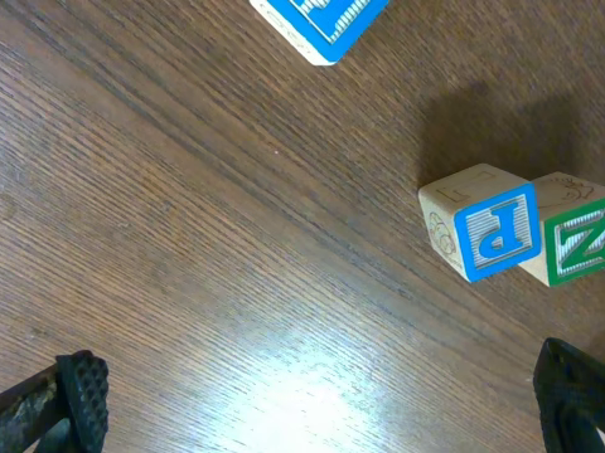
Q1. Report the distance the blue-faced cube located at (479,203) lies ahead of the fingertips along the gripper's heading. No need to be exact. Reply in plain English.
A1. Around 6 cm to go.

Q2. how to center the jaws on the blue-faced cube located at (479,203)? left or right, up or down, how much
No need to be exact. Reply in plain English.
A2. About 6 cm right and 2 cm up.

